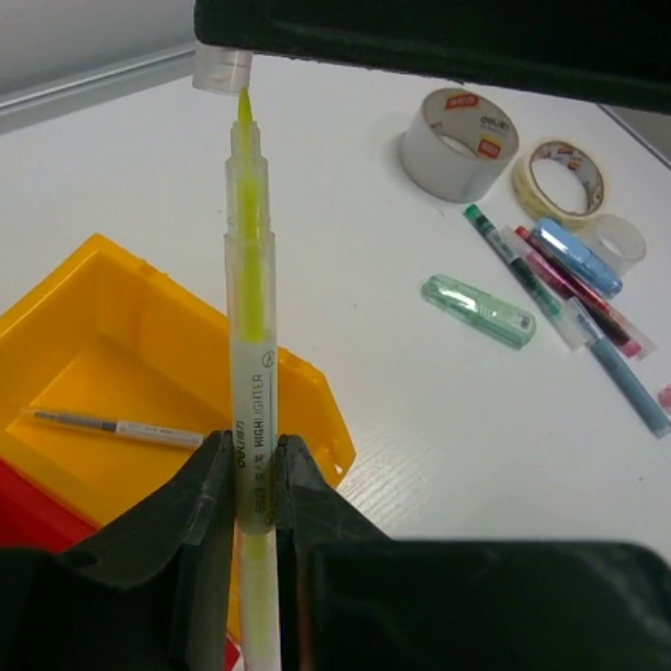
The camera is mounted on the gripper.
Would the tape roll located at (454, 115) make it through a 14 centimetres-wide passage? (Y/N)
Y
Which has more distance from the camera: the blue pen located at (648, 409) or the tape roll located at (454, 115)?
The tape roll
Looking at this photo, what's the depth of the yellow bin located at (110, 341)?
36.0 centimetres
